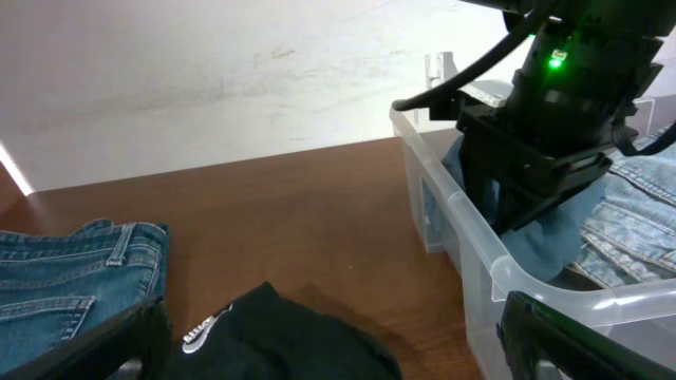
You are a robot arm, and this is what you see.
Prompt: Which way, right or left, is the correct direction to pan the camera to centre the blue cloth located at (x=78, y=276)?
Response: Left.

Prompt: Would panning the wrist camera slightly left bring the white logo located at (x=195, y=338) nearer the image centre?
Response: Yes.

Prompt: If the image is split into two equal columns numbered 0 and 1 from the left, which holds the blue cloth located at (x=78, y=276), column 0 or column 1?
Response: Column 0.

